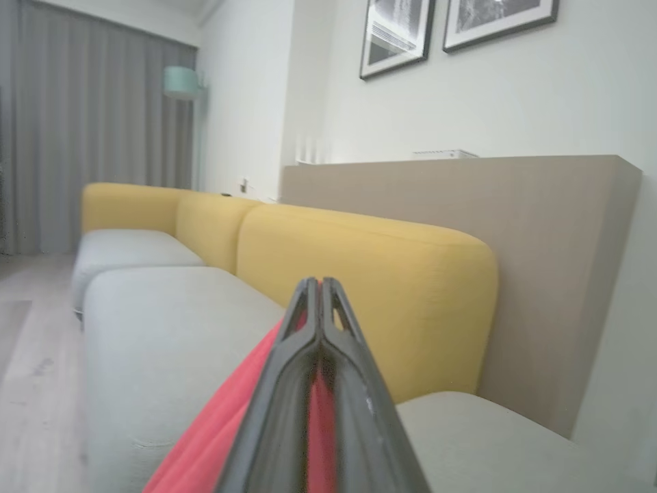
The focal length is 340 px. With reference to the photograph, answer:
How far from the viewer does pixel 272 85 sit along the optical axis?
1989mm

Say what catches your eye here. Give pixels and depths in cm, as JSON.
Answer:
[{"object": "teal lamp", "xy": [181, 82], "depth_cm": 269.0}, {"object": "white wall", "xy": [563, 96], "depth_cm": 107.0}, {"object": "wood-toned panel", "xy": [495, 198], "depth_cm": 96.2}]

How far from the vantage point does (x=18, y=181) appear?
8.362ft

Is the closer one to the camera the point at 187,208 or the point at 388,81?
the point at 388,81

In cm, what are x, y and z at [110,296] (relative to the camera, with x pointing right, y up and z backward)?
(-68.9, -15.9, -102.0)

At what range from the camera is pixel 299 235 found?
119.1cm

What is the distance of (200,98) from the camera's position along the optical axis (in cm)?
287.6

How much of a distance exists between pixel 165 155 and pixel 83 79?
0.860 m

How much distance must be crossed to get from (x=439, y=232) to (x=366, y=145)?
41.02 inches

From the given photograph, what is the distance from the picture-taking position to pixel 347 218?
3.614 feet

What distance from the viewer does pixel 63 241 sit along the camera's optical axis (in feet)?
9.119

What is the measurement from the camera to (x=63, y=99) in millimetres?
2659

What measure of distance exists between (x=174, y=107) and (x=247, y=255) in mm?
2430

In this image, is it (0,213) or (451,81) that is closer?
(451,81)

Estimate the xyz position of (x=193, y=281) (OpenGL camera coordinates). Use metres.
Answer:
(-0.508, -0.130, -1.238)

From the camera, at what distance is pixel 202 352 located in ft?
2.312

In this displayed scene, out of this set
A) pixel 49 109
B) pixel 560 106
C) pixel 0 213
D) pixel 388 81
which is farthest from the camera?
pixel 49 109

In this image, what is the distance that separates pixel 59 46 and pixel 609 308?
3832 mm
